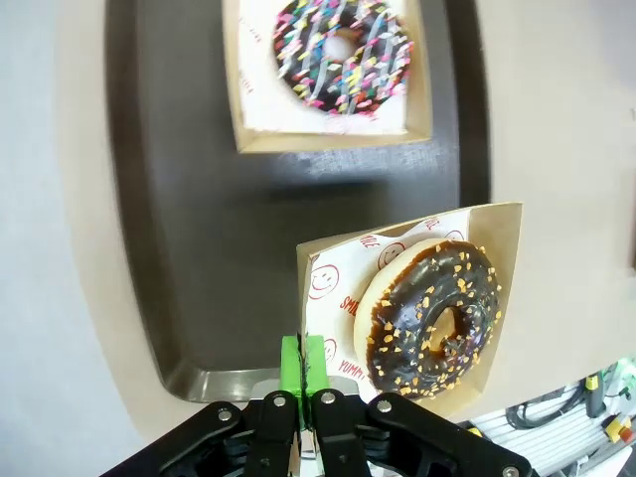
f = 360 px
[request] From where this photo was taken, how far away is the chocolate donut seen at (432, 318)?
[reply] 16.1 cm
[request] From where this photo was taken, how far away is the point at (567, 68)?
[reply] 26.7 cm
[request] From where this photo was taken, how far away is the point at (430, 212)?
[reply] 28.6 cm
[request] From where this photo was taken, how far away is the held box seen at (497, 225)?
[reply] 18.0 cm
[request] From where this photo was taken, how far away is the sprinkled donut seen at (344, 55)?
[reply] 20.9 cm
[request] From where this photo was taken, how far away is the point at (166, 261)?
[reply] 27.6 cm
